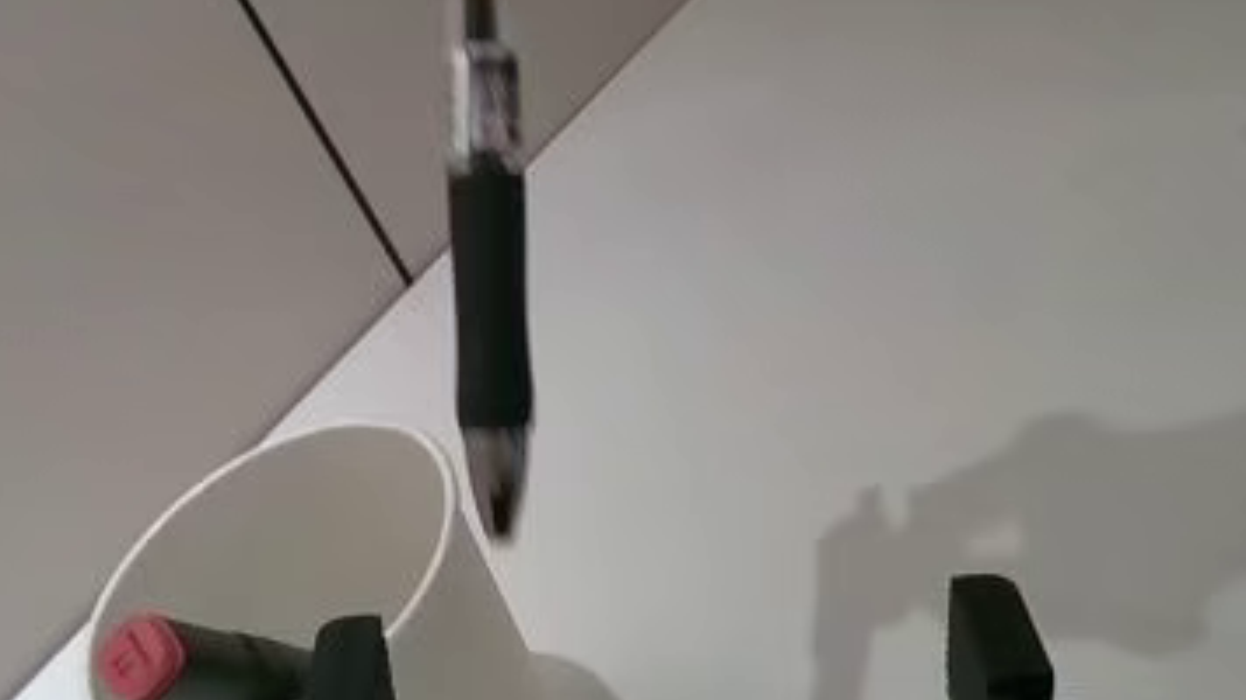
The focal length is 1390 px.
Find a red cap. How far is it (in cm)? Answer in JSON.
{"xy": [141, 659], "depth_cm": 23.0}
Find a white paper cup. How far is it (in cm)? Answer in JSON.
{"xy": [334, 519], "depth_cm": 32.2}
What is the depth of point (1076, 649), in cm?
33.7
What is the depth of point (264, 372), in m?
0.532
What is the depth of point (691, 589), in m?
0.387
